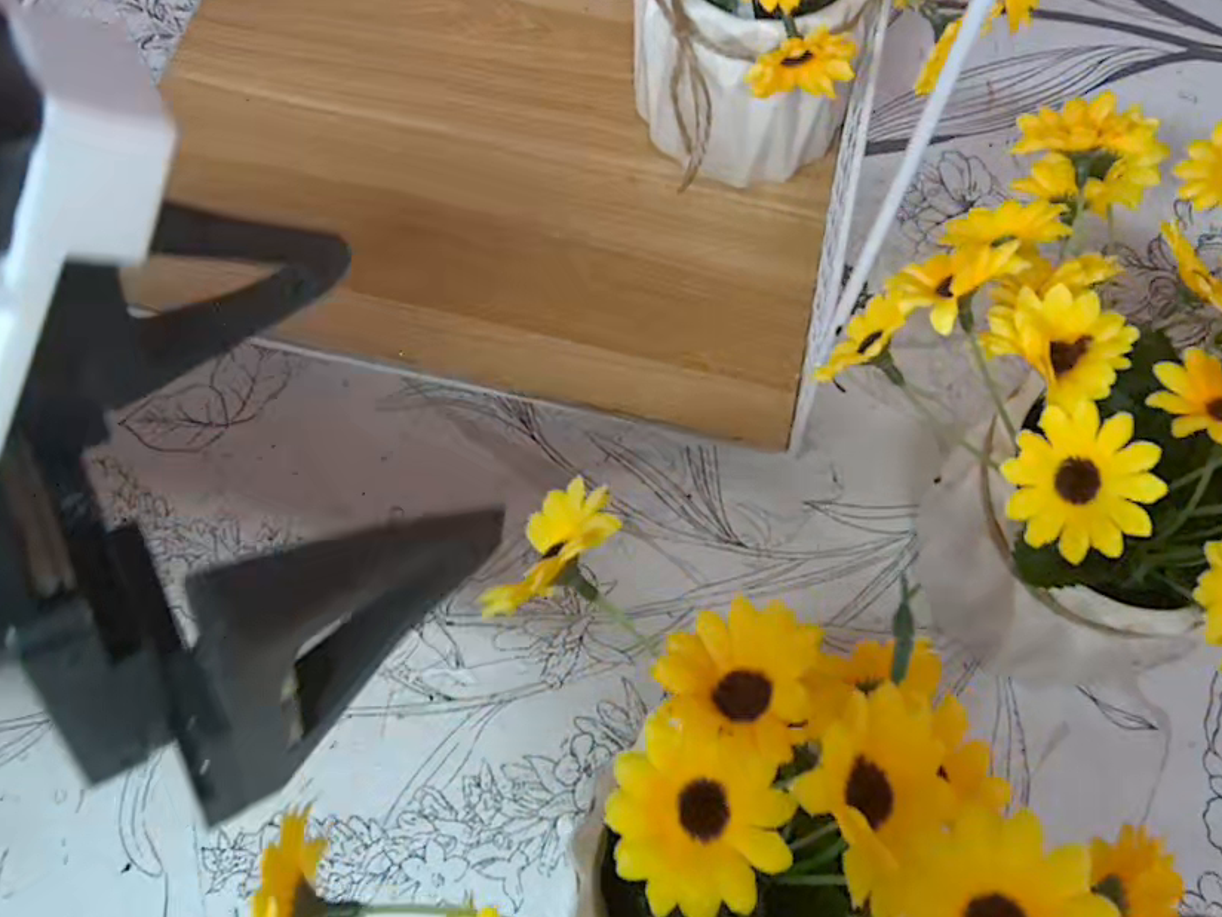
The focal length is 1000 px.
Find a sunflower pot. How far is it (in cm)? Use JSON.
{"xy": [699, 46], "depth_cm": 35.9}
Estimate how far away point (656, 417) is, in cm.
38.1
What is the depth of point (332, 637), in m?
0.229
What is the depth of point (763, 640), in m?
0.206
